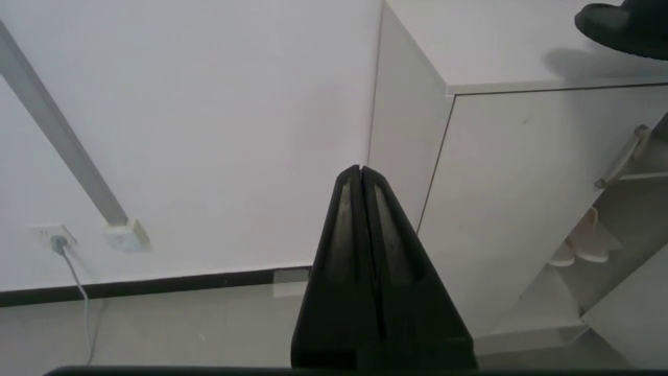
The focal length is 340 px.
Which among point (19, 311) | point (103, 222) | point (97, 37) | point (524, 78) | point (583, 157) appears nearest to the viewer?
point (524, 78)

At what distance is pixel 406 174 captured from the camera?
402 millimetres

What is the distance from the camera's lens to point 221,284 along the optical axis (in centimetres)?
85.8

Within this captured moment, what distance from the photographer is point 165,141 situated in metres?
0.564

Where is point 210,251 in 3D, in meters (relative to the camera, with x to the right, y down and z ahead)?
(-0.276, 0.133, 0.778)

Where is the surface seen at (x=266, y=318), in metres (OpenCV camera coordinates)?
(-0.157, 0.301, 0.823)

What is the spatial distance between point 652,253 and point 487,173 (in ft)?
1.464

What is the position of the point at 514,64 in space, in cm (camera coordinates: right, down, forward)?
(15.2, -10.7, 28.2)

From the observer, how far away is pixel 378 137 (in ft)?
1.726

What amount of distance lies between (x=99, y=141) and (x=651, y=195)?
2.958 ft

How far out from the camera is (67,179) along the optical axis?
0.598m

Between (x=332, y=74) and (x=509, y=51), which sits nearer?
(x=509, y=51)

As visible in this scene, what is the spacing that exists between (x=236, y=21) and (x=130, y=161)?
1.015 ft

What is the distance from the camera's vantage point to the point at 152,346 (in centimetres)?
78.3

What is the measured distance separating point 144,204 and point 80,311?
0.414 meters

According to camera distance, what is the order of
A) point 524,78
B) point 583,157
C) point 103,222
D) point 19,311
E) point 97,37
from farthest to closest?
point 19,311 → point 103,222 → point 97,37 → point 583,157 → point 524,78

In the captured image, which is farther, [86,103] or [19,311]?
[19,311]

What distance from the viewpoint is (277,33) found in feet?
1.528

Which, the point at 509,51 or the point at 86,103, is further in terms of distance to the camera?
the point at 86,103

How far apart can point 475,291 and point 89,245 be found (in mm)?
770

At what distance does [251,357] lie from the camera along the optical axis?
76.6 cm

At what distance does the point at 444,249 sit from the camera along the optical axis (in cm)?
41.8
